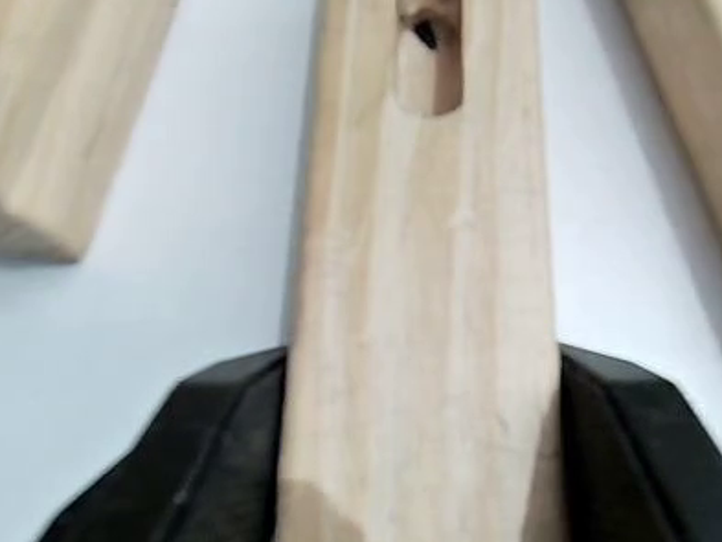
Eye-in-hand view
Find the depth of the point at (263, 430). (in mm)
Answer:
76 mm
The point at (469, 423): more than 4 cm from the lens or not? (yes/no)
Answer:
yes
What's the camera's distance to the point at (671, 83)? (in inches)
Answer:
4.8 in
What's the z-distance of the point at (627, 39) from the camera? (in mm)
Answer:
133 mm
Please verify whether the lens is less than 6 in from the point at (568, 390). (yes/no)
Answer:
yes
